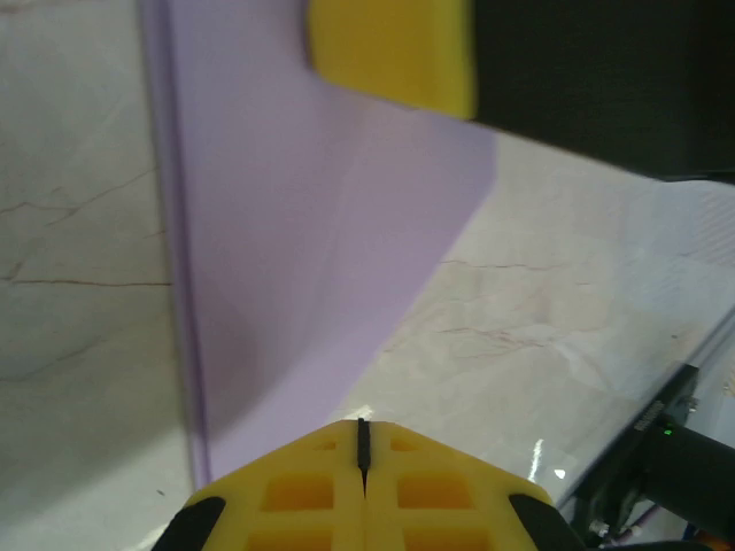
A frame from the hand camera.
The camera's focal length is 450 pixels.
Given the spot at pixel 178,509 and the spot at pixel 118,113, return the one closer to the camera.
Answer:
the spot at pixel 118,113
The spot at pixel 414,172 vs the spot at pixel 424,470: is the first one farther from the camera? Yes or no?
Answer:
yes
Is the spot at pixel 31,256 nearer than 100 mm to the camera or not? Yes or no?
Answer:
yes
Estimate the distance between the camera and the spot at pixel 644,175. Measure in mm.
Answer:
69 mm
Please determine how far apart the spot at pixel 644,175 and the spot at pixel 178,509 are. Measure in mm.
Answer:
116 mm
Give the depth of the spot at pixel 176,196 relative to the camera. Measure in mm.
Answer:
85 mm
